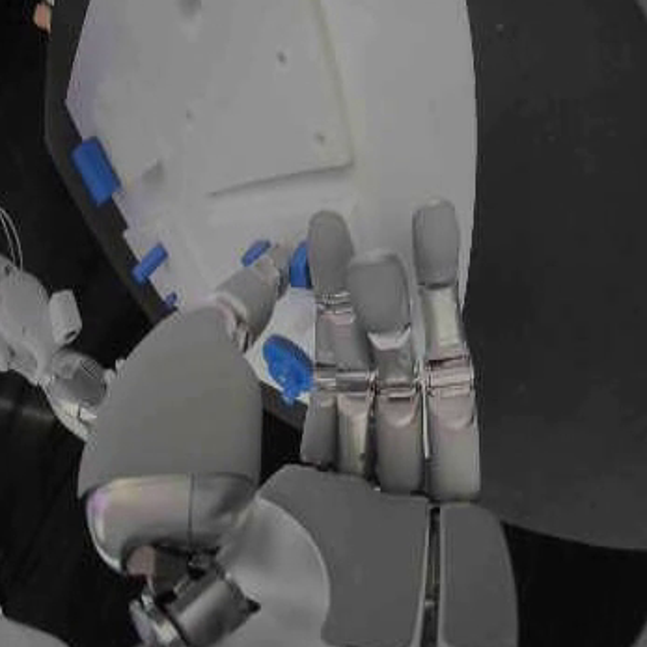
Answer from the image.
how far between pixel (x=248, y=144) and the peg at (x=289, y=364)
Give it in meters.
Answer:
0.153 meters
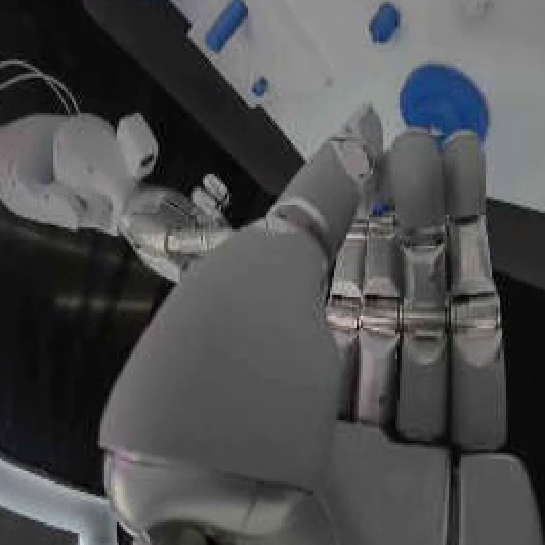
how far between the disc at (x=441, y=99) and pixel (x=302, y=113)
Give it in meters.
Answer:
0.188 meters
